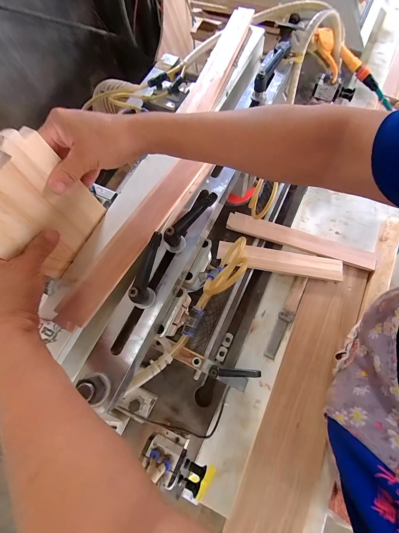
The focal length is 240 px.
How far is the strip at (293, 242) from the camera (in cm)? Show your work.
Edge pixels: (228, 219), (375, 263)
Actual span ≈ 35.4 cm
Span in the image = √((375 - 228)² + (263 - 219)²) = 153 px
Depth = focal length × actual span / span in the image = 240 × 35.4 / 153 = 55.5 cm
